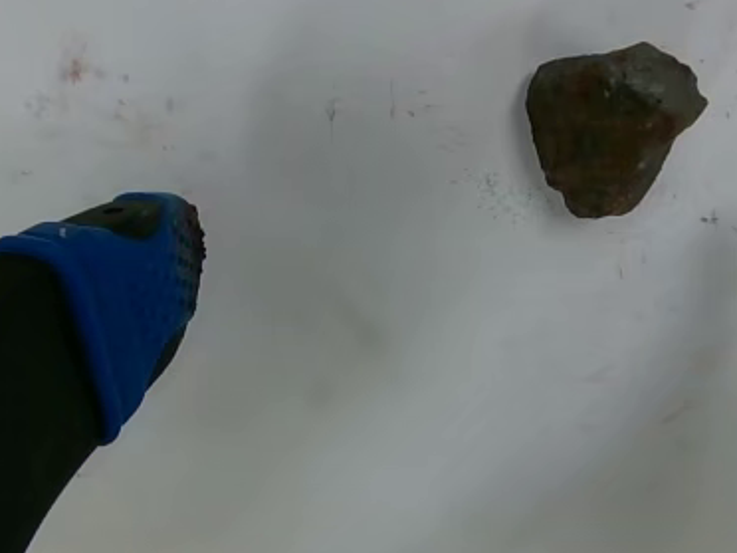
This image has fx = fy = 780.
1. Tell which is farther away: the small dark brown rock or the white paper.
The white paper.
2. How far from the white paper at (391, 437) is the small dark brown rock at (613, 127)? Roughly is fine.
0.08 meters.
